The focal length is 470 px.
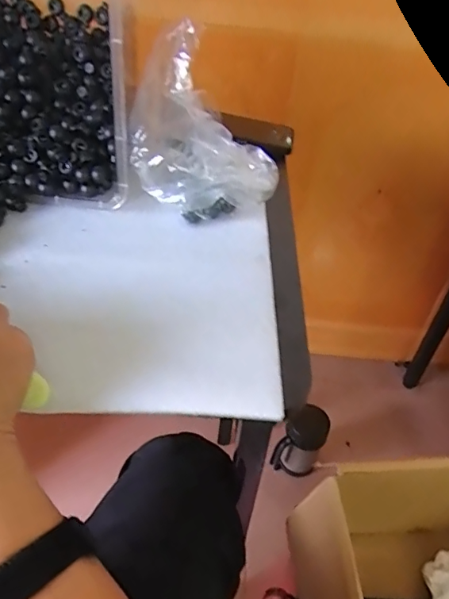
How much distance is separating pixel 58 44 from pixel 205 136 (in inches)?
7.66

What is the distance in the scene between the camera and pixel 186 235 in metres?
0.437

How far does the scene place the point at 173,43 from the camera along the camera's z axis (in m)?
0.500

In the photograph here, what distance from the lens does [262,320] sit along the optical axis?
1.225ft

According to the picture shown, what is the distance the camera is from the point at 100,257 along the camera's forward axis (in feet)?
1.373

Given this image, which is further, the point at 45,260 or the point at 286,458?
the point at 286,458

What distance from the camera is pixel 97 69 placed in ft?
1.594

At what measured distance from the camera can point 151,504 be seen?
467mm

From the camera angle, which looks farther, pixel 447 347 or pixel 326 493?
pixel 447 347

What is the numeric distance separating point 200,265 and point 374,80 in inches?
27.90

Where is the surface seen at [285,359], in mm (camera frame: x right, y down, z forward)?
(44, 43, 343)

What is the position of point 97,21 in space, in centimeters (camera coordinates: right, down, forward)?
(-13.7, -30.1, 51.0)

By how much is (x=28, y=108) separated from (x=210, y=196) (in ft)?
0.662

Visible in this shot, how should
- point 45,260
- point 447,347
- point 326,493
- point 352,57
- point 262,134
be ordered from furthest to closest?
1. point 447,347
2. point 352,57
3. point 262,134
4. point 326,493
5. point 45,260

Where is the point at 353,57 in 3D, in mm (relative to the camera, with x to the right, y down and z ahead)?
(242, -454, 887)

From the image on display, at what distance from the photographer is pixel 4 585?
22.5 cm

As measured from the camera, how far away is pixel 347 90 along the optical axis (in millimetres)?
918

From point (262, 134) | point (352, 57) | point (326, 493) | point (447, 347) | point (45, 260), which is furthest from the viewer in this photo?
point (447, 347)

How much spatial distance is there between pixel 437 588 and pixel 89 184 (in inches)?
21.66

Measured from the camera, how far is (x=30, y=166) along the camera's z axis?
44.9cm

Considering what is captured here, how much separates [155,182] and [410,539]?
0.501 m

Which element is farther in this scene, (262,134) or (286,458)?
(286,458)

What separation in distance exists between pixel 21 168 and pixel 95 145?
0.239 ft
